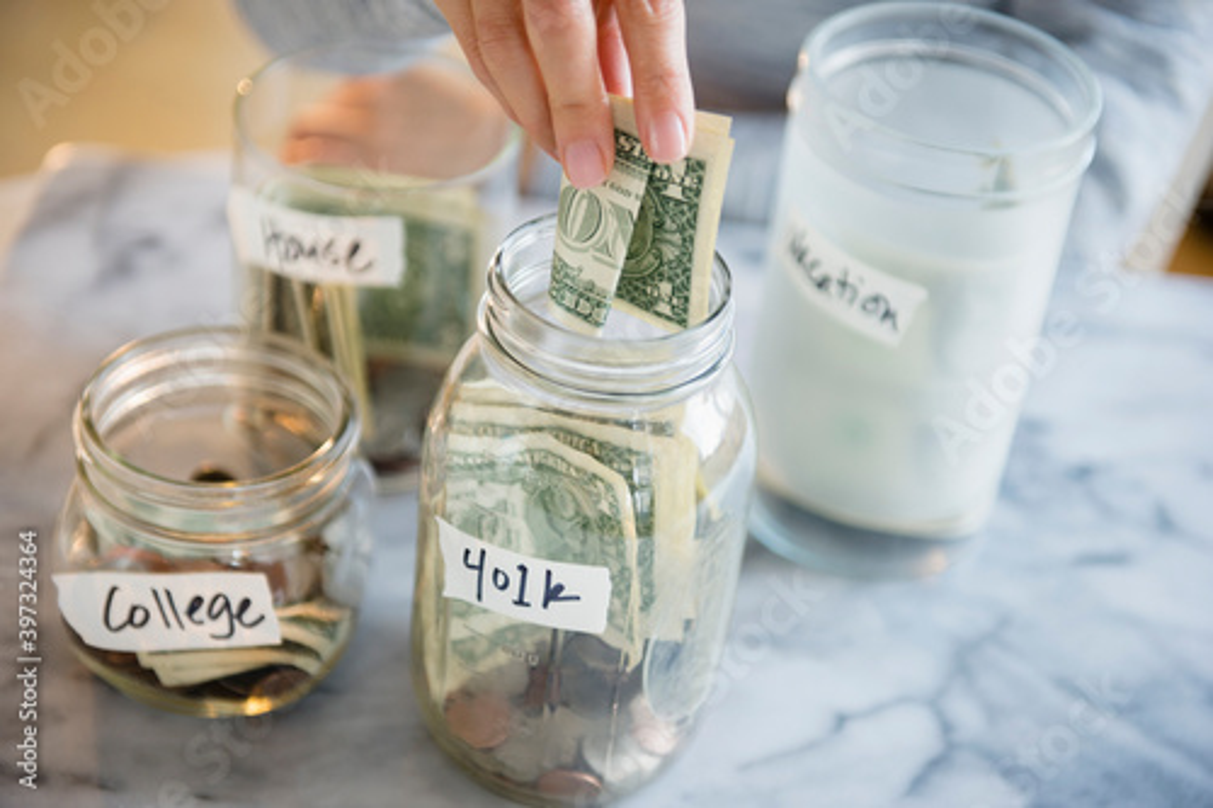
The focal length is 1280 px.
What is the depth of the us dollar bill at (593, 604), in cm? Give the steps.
Endpoints: (442, 525), (696, 525)
Actual span ≈ 10.0 cm
Span in pixels = 696 - 442 = 254 px
Distance = focal length × actual span / span in pixels = 1280 × 10.0 / 254 = 50.4 cm
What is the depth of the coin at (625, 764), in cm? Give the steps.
Endpoints: (579, 749), (671, 752)
Actual span ≈ 4.0 cm
Span in pixels = √((671 - 579)² + (752 - 749)²) = 92 px
Distance = focal length × actual span / span in pixels = 1280 × 4.0 / 92 = 55.7 cm
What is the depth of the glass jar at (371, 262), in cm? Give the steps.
Endpoints: (383, 50), (383, 477)
Actual span ≈ 23.5 cm
Span in pixels = 477 - 50 = 427 px
Distance = focal length × actual span / span in pixels = 1280 × 23.5 / 427 = 70.4 cm
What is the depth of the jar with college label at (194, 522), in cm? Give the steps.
Endpoints: (211, 327), (211, 717)
Actual span ≈ 17.1 cm
Span in pixels = 717 - 327 = 390 px
Distance = focal length × actual span / span in pixels = 1280 × 17.1 / 390 = 56.1 cm
